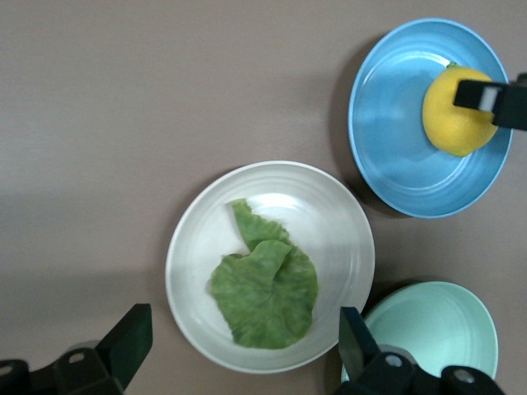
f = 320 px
From the gripper's fingertips, which is farther away: the blue plate @ column 395, row 124 or the lettuce @ column 263, row 289?
the blue plate
which way from the lemon @ column 456, row 110 are the jaws in the image, right or left?
left
To get the lemon @ column 456, row 110 onto the lettuce @ column 263, row 289, is the required image direction down or up?
down
